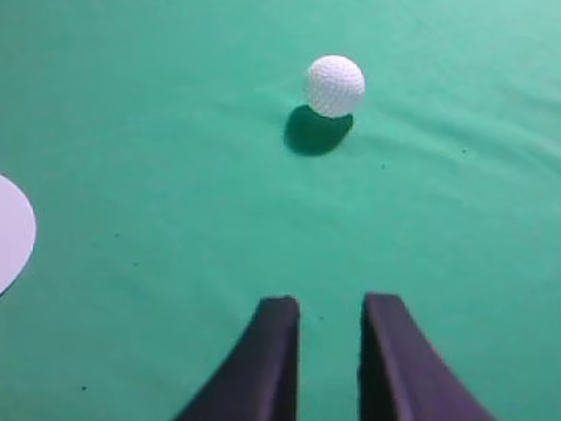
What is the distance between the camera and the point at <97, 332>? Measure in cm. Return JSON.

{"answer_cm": 38}

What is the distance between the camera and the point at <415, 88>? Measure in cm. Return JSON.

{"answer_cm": 49}

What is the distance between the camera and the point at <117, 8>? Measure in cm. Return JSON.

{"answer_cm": 56}

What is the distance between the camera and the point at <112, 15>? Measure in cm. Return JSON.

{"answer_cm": 55}

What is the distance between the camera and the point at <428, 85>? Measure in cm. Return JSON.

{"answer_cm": 49}

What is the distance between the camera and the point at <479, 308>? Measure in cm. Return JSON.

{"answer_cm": 38}

